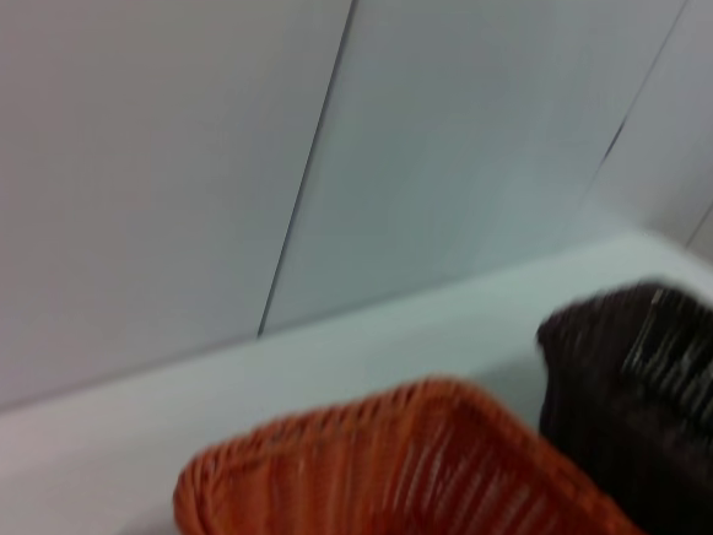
farther of point 155,185 and point 399,194 = point 399,194
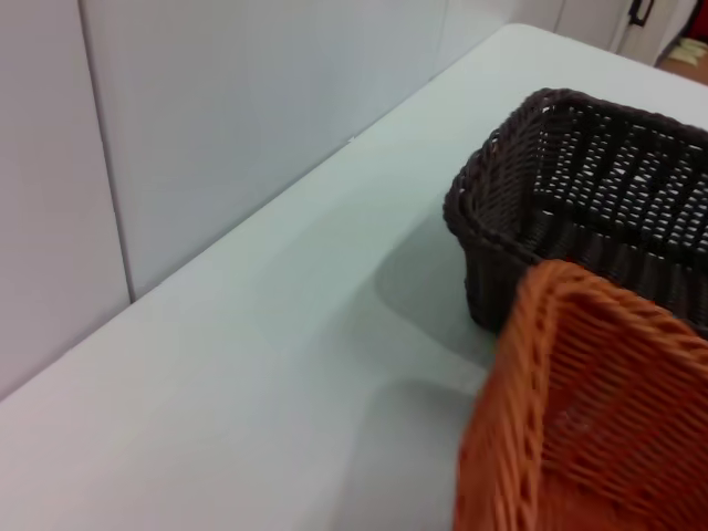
farther of point 153,453 and point 425,280 = point 425,280
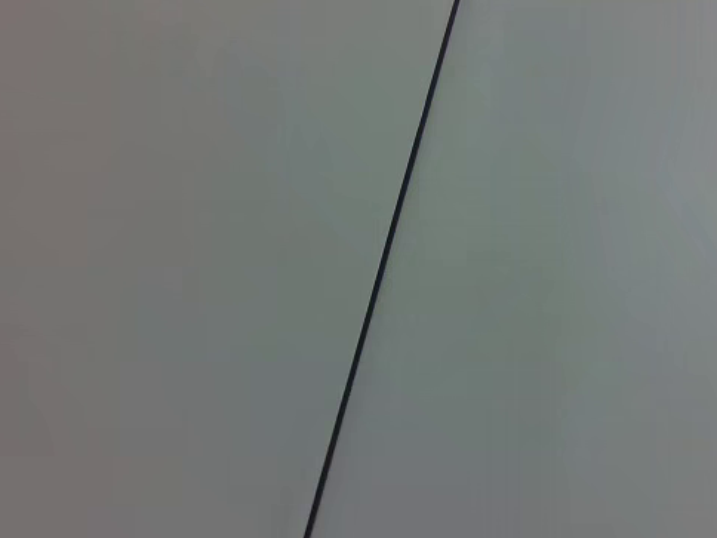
farther of point 276,449 and point 612,105 = point 612,105
